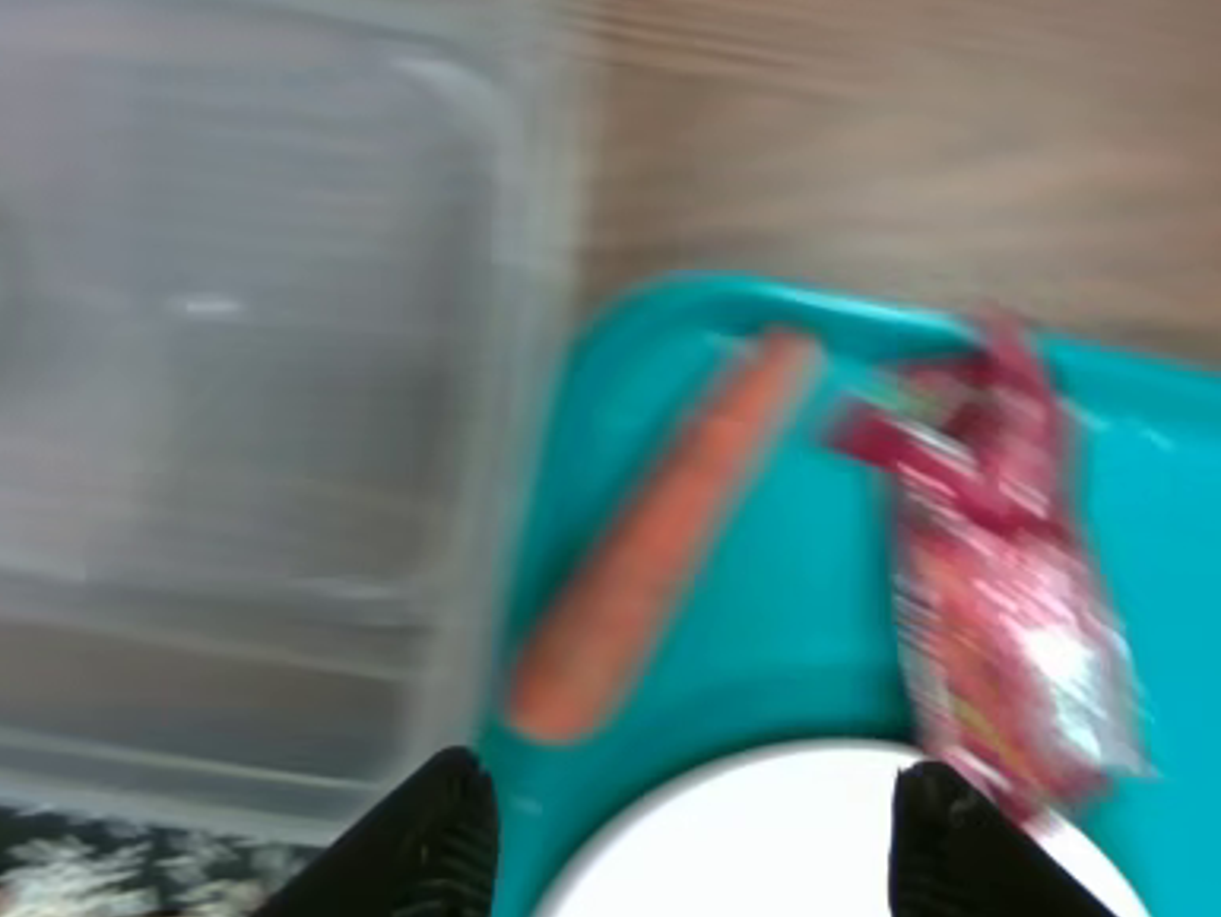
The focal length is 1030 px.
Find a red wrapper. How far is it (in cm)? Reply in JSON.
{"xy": [1016, 652], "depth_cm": 27.1}
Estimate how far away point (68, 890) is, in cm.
29.2
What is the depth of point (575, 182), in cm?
28.4
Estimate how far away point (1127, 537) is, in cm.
29.3
